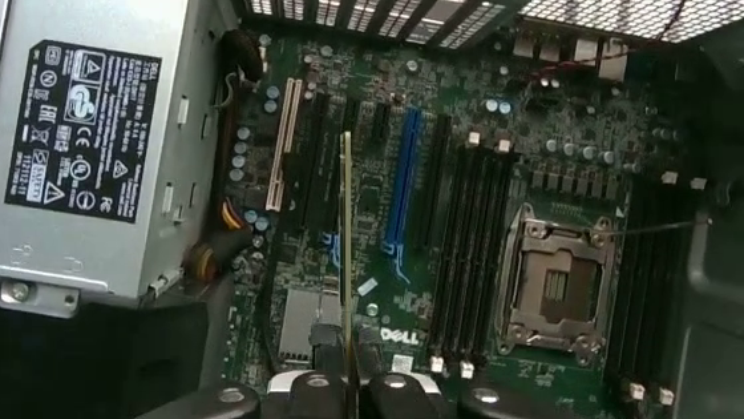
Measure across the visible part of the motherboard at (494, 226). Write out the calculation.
True size ≈ 31.4 cm
Endpoints: (230, 198), (683, 246)
Size in pixels = √((683 - 230)² + (246 - 198)²) = 456 px
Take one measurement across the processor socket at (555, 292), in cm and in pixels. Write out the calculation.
True size ≈ 8.2 cm
Endpoints: (547, 347), (565, 226)
Size in pixels = √((565 - 547)² + (347 - 226)²) = 122 px
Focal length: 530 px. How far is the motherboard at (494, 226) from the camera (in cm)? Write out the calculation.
Depth = focal length × true size / size in pixels = 530 × 31.4 / 456 = 36.5 cm
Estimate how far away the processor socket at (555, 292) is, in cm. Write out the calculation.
Depth = focal length × true size / size in pixels = 530 × 8.2 / 122 = 35.6 cm
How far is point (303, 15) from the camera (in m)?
0.329
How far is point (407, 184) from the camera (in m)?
0.344
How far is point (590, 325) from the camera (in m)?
0.353
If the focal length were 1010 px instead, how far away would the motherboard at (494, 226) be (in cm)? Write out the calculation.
Depth = focal length × true size / size in pixels = 1010 × 31.4 / 456 = 69.5 cm
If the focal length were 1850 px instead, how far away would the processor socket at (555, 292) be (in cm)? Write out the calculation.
Depth = focal length × true size / size in pixels = 1850 × 8.2 / 122 = 124.3 cm
